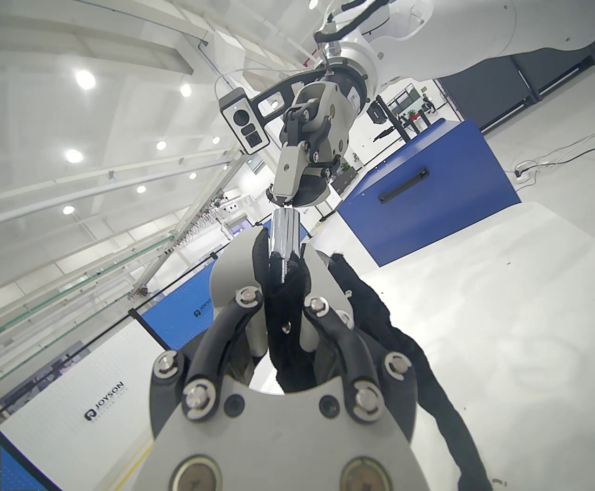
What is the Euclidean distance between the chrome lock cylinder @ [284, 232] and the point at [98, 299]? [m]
6.76 m
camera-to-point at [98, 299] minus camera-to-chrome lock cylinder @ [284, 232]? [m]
4.96 m
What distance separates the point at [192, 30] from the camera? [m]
3.11 m
